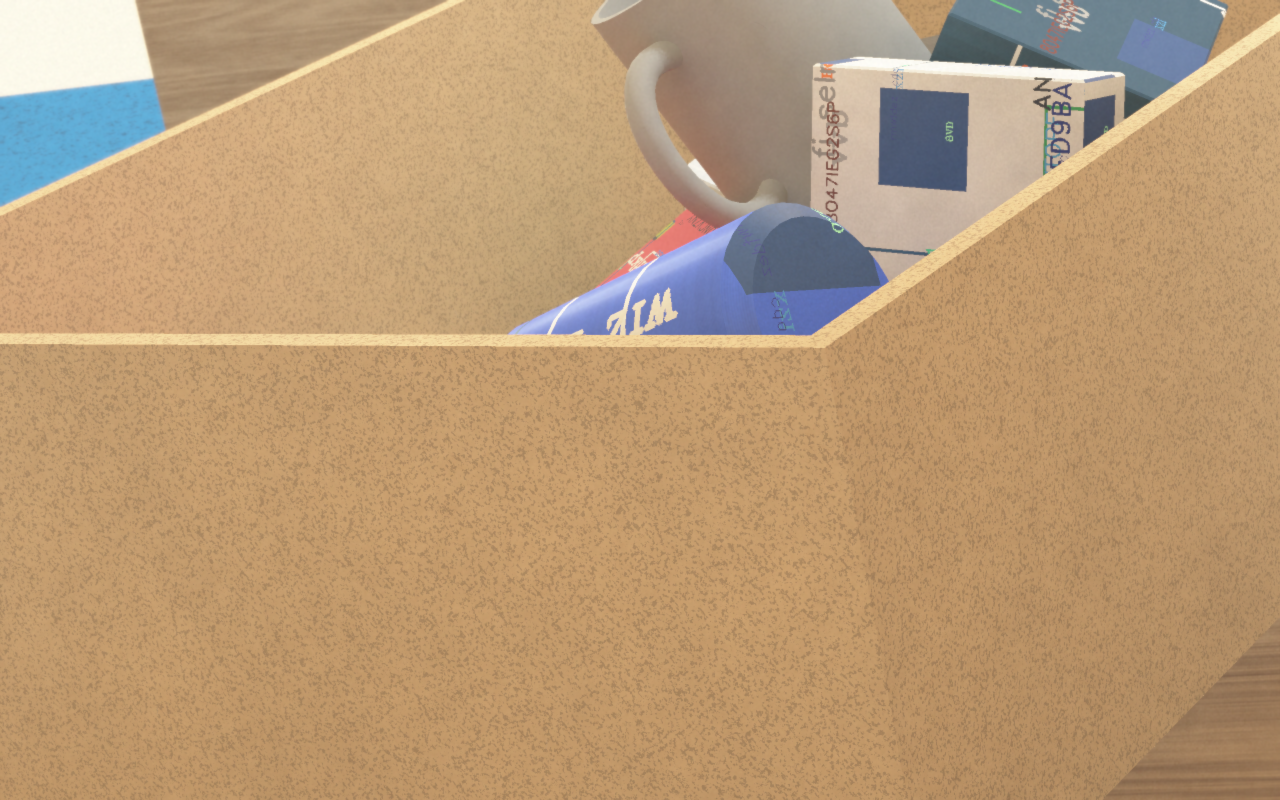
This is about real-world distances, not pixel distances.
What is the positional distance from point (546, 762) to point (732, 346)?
14.7 cm

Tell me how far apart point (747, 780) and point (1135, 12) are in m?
0.33

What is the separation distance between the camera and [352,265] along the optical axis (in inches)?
52.06

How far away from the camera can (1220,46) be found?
1426 millimetres

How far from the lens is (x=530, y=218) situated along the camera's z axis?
141.7cm

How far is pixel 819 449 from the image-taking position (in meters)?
0.86

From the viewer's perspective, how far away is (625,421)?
2.932 feet

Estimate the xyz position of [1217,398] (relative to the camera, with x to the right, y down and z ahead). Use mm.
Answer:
(171, 0, 1039)

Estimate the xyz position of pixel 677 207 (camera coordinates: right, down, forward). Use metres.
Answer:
(0.016, -0.083, 1.506)

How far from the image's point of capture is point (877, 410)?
87.4 cm

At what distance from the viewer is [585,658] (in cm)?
93.0

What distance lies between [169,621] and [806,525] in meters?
0.23

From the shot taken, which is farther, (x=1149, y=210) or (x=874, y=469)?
(x=1149, y=210)

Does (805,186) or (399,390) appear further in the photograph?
(805,186)

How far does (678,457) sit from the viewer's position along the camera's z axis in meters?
0.89

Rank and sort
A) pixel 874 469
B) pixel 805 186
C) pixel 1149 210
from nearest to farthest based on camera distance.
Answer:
pixel 874 469, pixel 1149 210, pixel 805 186

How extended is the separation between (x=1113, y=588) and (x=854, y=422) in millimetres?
151

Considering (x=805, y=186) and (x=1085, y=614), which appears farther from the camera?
(x=805, y=186)

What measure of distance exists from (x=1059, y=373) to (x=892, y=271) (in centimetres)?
11.5

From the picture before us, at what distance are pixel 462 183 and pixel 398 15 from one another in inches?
99.48

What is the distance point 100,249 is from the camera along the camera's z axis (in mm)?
1208

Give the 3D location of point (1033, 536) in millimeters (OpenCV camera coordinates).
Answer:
(106, 37, 943)

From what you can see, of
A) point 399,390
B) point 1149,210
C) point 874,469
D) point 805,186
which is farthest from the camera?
point 805,186
